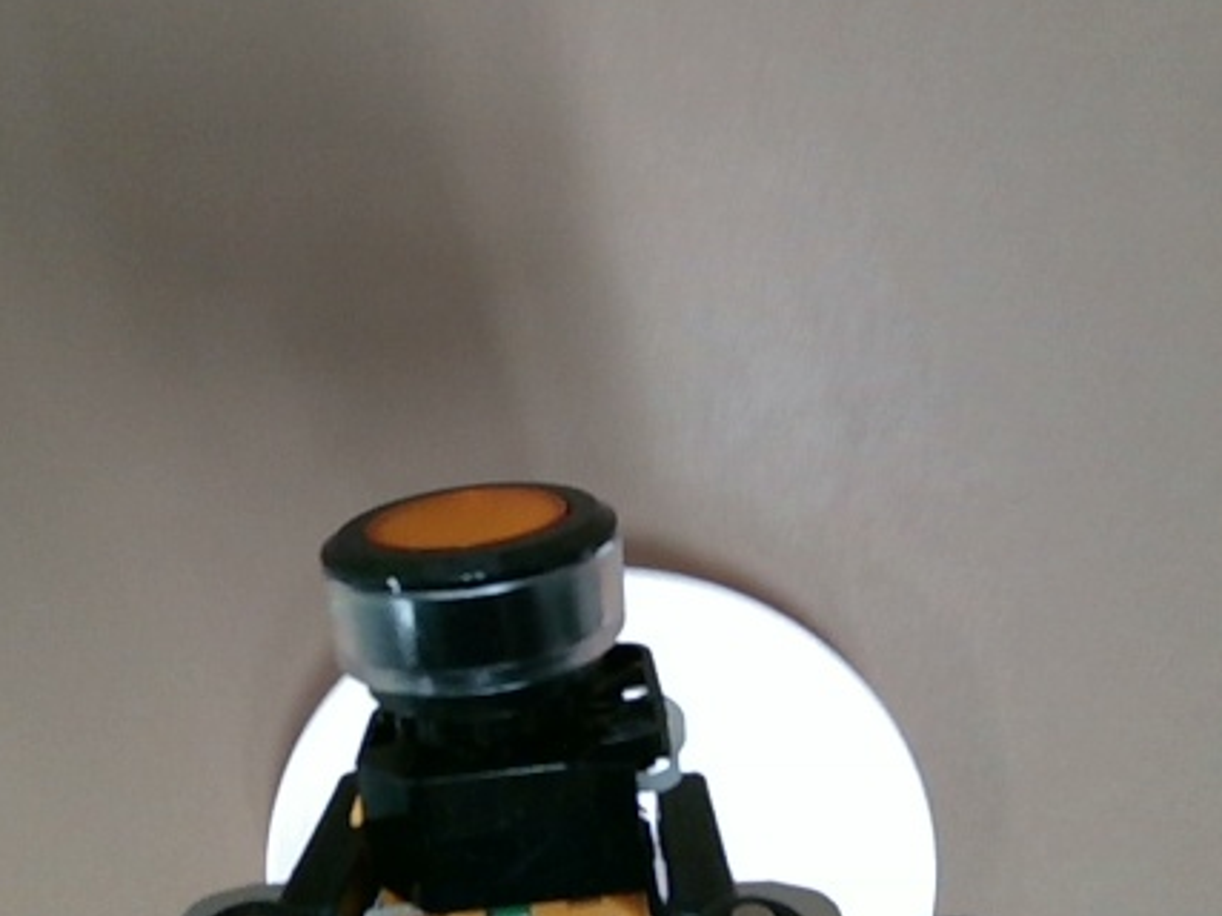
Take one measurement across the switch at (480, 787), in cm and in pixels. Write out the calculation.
Physical size ≈ 3.7 cm
Endpoints: (357, 798), (671, 772)
Size in pixels = √((671 - 357)² + (798 - 772)²) = 315 px
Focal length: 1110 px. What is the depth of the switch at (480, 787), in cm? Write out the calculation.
Distance = focal length × physical size / size in pixels = 1110 × 3.7 / 315 = 13.0 cm
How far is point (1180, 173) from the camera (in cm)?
28.2
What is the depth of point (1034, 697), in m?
0.308
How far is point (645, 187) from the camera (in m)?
0.284
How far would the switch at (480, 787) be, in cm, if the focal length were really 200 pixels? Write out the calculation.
Distance = focal length × physical size / size in pixels = 200 × 3.7 / 315 = 2.3 cm
